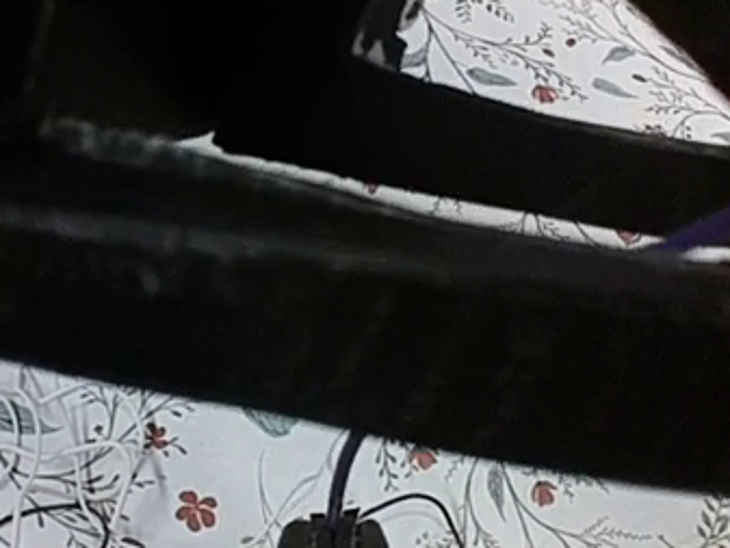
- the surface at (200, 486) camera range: 28 cm
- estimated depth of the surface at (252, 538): 27 cm
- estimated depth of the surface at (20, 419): 28 cm
